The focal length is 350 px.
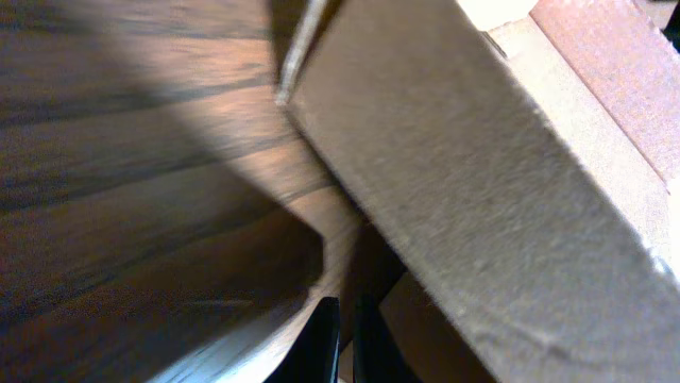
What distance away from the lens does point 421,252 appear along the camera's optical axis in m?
0.06

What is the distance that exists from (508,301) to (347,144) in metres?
0.04

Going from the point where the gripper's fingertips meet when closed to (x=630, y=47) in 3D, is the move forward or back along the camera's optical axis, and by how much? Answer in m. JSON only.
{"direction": "forward", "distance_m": 0.091}

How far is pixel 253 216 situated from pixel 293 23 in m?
0.04

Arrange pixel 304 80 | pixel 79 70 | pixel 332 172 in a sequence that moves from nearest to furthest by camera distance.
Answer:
1. pixel 79 70
2. pixel 304 80
3. pixel 332 172

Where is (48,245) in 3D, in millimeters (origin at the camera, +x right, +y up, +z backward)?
(-39, -7, -45)

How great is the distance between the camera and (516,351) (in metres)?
0.06

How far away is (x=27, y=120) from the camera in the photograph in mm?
40

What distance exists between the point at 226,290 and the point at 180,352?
1.4 centimetres

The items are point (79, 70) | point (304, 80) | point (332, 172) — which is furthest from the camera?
point (332, 172)

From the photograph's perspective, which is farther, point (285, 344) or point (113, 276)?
point (285, 344)

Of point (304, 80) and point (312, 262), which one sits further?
point (312, 262)

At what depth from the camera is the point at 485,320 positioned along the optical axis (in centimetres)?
6.1

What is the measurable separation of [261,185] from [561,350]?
6.2cm

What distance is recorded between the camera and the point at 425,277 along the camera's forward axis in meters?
0.07

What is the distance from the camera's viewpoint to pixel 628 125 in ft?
0.65

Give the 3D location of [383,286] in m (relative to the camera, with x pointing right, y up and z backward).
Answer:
(0.017, -0.041, -0.150)

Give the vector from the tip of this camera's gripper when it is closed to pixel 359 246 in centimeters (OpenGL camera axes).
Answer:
(0.7, 1.5, -2.5)

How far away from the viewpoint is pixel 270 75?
0.07 m

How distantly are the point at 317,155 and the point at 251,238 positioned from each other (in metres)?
0.03

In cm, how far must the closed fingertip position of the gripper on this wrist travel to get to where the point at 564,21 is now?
19.8

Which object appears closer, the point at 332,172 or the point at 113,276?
the point at 113,276

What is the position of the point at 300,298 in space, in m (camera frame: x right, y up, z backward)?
(-0.012, -0.030, -0.098)

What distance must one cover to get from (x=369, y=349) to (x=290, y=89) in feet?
0.17

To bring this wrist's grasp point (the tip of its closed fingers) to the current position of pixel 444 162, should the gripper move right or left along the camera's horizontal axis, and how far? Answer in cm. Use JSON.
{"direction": "right", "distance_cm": 1.7}

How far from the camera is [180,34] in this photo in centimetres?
5.1

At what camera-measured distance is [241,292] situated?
7.8 centimetres
